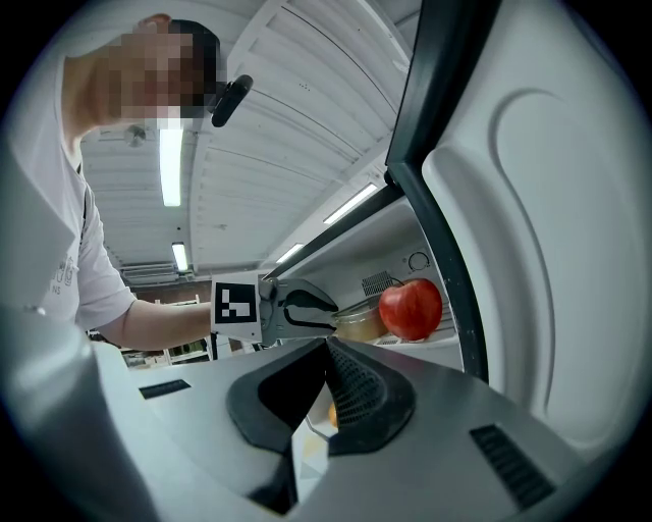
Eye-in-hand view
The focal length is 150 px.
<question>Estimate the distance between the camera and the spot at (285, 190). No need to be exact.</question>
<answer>2.2 m</answer>
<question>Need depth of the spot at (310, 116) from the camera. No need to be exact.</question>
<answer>1.3 m</answer>
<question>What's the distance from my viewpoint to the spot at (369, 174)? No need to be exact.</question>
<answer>2.4 m</answer>
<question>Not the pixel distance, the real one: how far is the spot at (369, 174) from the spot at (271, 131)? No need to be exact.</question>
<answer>1.7 m</answer>
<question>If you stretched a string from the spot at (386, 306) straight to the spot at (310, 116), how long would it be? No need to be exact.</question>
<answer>1.9 m</answer>
